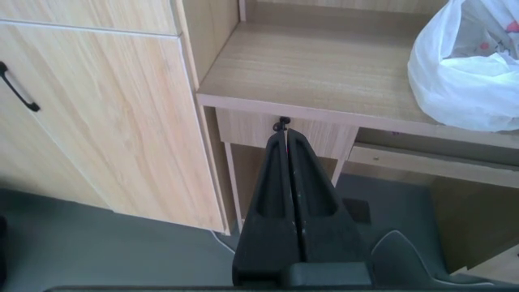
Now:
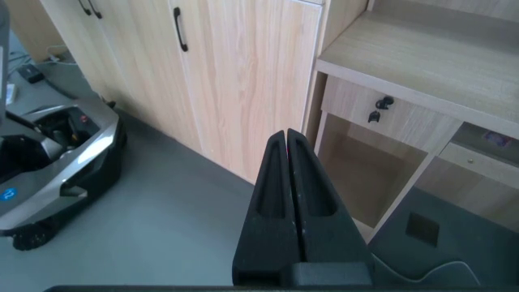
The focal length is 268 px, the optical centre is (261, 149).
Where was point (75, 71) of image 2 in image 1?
out of view
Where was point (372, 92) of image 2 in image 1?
[266, 115]
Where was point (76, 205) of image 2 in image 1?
out of view
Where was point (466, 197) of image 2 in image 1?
[383, 168]
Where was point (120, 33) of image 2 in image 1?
out of view
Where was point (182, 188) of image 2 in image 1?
[99, 258]
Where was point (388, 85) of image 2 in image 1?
[279, 107]
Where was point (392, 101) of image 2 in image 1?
[288, 121]
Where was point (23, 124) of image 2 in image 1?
out of view
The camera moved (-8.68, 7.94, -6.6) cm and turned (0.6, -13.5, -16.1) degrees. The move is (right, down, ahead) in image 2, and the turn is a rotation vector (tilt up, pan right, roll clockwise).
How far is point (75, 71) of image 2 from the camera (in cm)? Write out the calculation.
Match in image 1: out of view, so can't triangulate
Depth by eye ≈ 134.4 cm
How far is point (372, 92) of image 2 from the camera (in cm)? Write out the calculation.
Match in image 1: (266, 115)
Lens distortion: small
Without the rotation = (266, 115) rotated by (-0.6, 13.5, 16.1) degrees = (339, 129)
Disparity in y = 129 - 92 = 37 px
Pixels from centre = 129 - 149 = -20 px
Depth = (focal length · move down - pixels from centre · move ahead) / disparity = (268 · 7.94 - (-20) · (-6.6)) / 37 = (2127.92 - 132) / 37 = 1995.92 / 37 = 53.9 cm
